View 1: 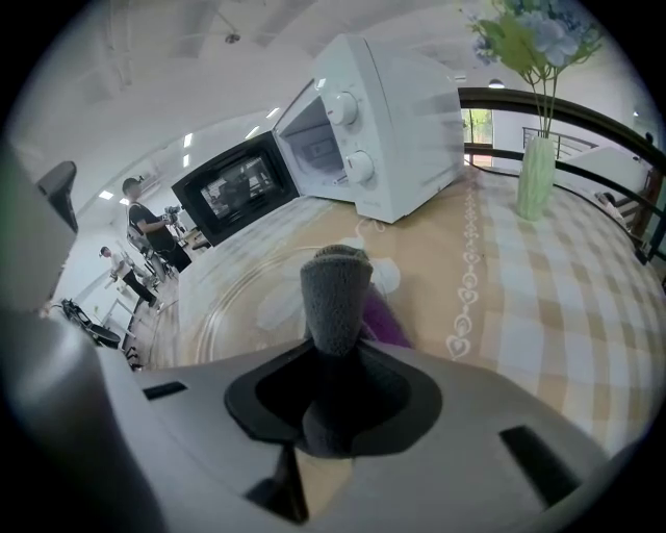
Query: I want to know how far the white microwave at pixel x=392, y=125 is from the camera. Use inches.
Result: 5.6 inches
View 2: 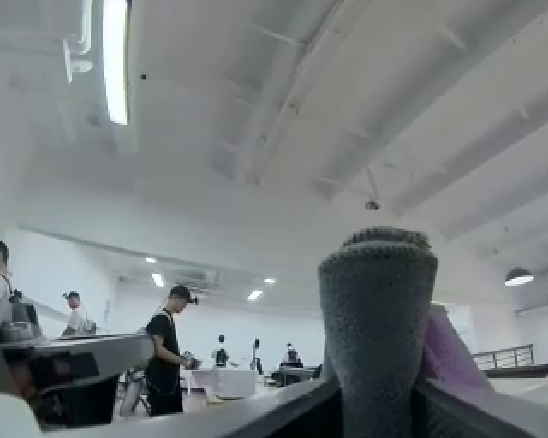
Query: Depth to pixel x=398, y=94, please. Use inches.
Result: 99.0 inches
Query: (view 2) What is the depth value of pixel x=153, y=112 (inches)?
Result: 122.5 inches
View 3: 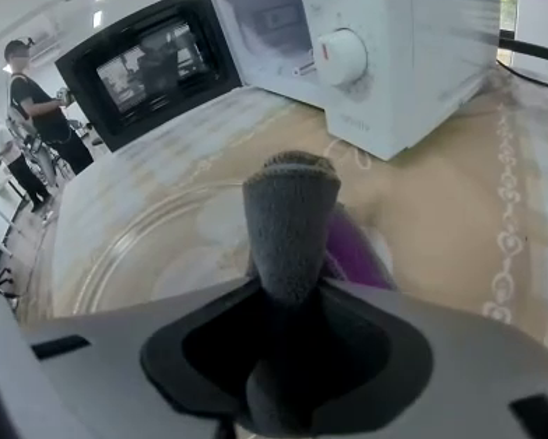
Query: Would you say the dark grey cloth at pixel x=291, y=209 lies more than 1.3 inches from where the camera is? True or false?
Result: true
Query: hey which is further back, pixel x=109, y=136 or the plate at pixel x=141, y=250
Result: pixel x=109, y=136
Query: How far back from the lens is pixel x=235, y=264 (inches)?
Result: 6.2 inches
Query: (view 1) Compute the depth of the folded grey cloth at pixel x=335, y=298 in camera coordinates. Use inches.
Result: 3.0 inches
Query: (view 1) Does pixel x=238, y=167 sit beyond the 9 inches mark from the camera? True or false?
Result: true
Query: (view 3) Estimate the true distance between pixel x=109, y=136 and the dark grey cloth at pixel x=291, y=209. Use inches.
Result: 20.2 inches
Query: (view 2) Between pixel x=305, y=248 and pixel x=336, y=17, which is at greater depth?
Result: pixel x=305, y=248
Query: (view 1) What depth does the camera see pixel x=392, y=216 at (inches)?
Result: 8.1 inches
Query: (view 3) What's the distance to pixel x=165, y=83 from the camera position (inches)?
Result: 14.5 inches
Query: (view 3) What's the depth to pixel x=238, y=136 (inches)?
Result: 11.4 inches
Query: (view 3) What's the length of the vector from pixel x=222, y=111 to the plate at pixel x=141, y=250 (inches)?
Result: 12.2 inches
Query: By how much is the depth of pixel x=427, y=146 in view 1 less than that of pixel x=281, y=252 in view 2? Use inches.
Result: 144.5 inches
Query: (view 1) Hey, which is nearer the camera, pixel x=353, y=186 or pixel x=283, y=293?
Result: pixel x=283, y=293
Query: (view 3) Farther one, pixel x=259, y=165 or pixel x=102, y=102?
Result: pixel x=102, y=102
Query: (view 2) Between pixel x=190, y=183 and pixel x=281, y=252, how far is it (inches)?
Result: 64.1 inches
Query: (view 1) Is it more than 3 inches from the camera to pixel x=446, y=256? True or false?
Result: true
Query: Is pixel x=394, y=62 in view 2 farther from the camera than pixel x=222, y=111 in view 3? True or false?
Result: true
